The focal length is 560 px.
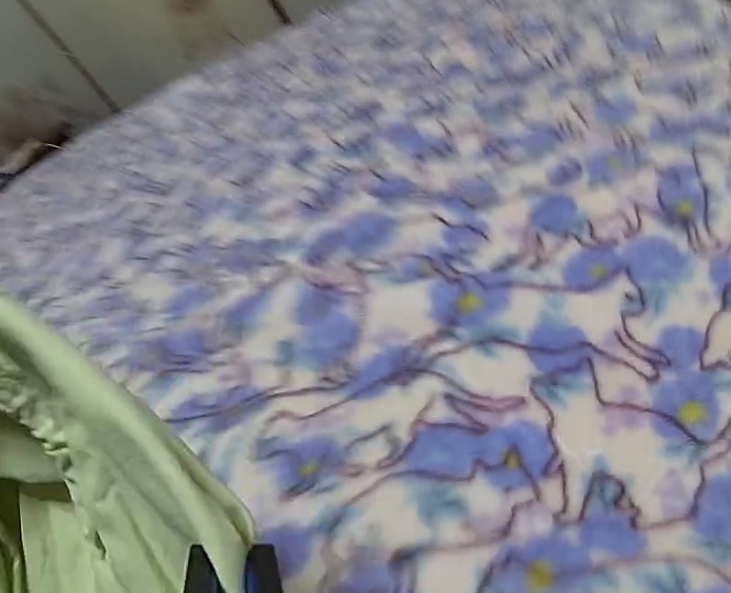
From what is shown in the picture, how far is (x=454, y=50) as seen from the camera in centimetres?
67.9

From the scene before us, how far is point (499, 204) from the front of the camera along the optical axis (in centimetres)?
42.9

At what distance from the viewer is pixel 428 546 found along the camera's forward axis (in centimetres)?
26.1

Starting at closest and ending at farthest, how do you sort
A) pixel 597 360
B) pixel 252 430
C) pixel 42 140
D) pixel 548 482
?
pixel 548 482 → pixel 597 360 → pixel 252 430 → pixel 42 140

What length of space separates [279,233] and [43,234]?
602 millimetres

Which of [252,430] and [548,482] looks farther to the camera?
[252,430]

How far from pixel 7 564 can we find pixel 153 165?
782 mm

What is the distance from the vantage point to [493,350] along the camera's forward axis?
33.7 cm

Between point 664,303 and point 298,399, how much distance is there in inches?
9.75

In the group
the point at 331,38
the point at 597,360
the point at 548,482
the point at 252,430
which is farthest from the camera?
the point at 331,38

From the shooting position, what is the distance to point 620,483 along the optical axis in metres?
0.251

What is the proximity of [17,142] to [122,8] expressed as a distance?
759mm

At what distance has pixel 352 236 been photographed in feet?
1.556

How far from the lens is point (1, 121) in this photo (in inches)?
70.76

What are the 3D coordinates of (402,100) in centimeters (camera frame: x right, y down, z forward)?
(5.2, -22.9, 63.1)

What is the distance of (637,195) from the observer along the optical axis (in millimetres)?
375

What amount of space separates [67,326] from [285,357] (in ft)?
1.147

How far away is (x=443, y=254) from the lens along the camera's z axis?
0.414 metres

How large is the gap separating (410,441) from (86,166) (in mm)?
981

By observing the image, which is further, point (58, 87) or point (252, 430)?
point (58, 87)

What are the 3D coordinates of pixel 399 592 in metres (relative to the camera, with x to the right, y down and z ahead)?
(0.022, 0.142, 0.247)

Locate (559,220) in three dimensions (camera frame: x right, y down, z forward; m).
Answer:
(0.142, -0.059, 0.390)
